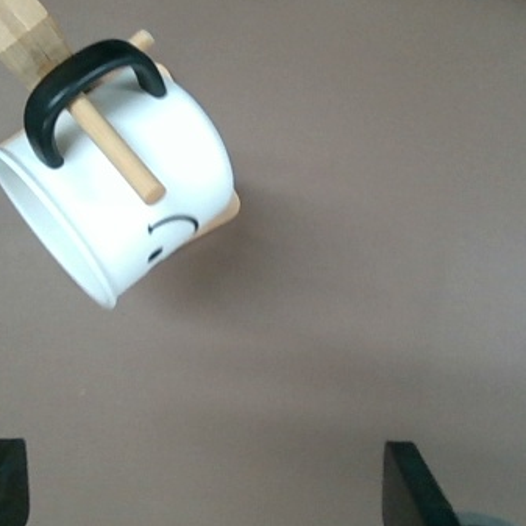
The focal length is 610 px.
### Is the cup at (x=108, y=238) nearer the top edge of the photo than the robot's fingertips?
yes

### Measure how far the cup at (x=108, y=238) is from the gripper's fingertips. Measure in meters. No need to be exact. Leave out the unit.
0.13

